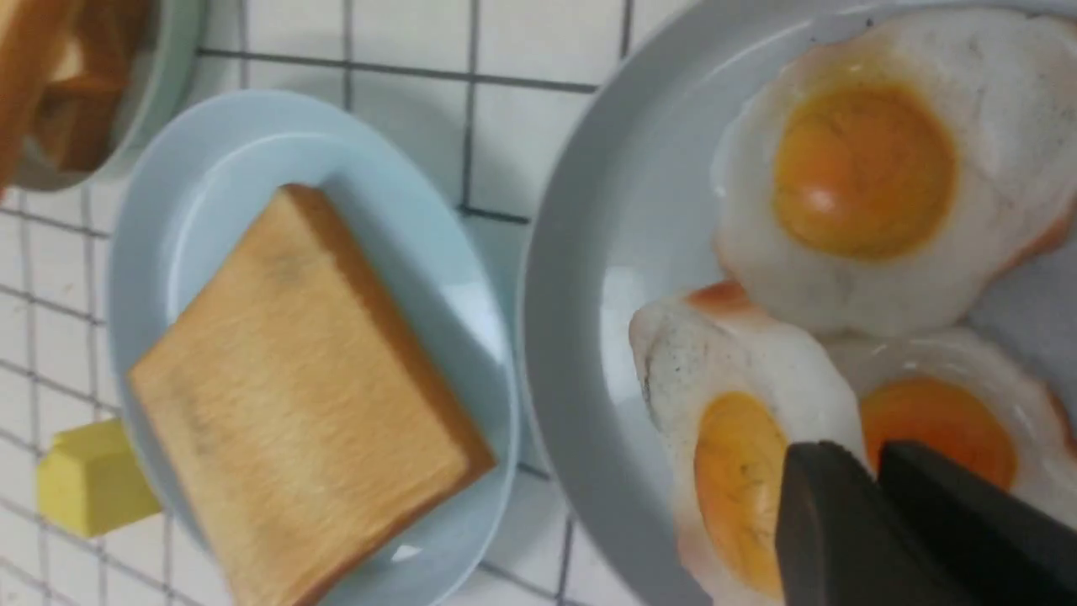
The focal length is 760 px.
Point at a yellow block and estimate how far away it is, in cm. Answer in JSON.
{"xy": [95, 495], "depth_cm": 31.2}
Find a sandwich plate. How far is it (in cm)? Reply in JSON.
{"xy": [259, 140], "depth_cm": 26.7}
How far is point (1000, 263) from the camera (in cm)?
16.5
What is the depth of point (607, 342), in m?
0.22
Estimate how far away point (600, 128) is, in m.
0.20
